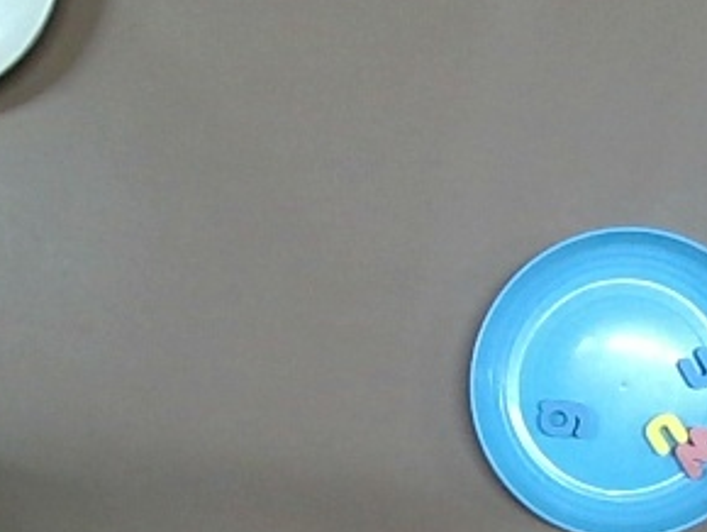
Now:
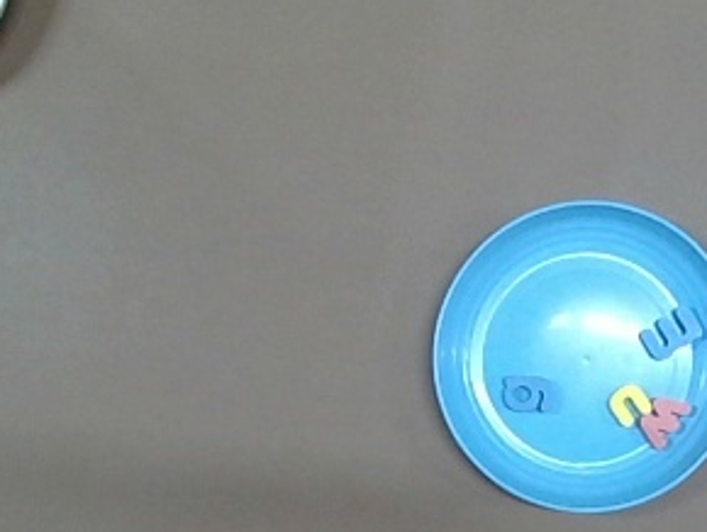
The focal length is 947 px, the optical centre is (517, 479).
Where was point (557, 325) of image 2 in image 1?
[594, 351]
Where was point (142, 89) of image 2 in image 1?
[185, 100]
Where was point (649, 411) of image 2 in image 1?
[685, 440]
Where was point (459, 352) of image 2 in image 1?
[496, 375]
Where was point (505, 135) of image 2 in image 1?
[549, 158]
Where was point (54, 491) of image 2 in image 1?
[81, 502]
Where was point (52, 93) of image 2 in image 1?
[93, 102]
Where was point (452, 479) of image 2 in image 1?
[484, 502]
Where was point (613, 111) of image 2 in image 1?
[658, 137]
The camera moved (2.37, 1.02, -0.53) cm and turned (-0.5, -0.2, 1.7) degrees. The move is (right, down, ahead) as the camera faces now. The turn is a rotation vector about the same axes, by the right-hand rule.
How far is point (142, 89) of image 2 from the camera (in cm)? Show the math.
Same point in image 1: (185, 100)
Lens distortion: small
Without the rotation = (185, 100) rotated by (0.5, 0.2, -1.7) degrees = (176, 101)
Shift in x = 176 - 142 = 34 px
Pixels from centre = 176 - 517 = -341 px
Depth = (focal length * move right - pixels from centre * move ahead) / shift = (947 * 2.37 - (-341) * (-0.53)) / 34 = (2244.39 - 180.73) / 34 = 2063.66 / 34 = 60.7 cm
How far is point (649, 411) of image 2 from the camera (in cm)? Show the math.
Same point in image 1: (685, 440)
Lens distortion: small
Without the rotation = (685, 440) rotated by (0.5, 0.2, -1.7) degrees = (687, 427)
Shift in x = 687 - 649 = 38 px
Pixels from centre = 687 - 517 = 170 px
Depth = (focal length * move right - pixels from centre * move ahead) / shift = (947 * 2.37 - 170 * (-0.53)) / 38 = (2244.39 - (-90.1)) / 38 = 2334.49 / 38 = 61.4 cm
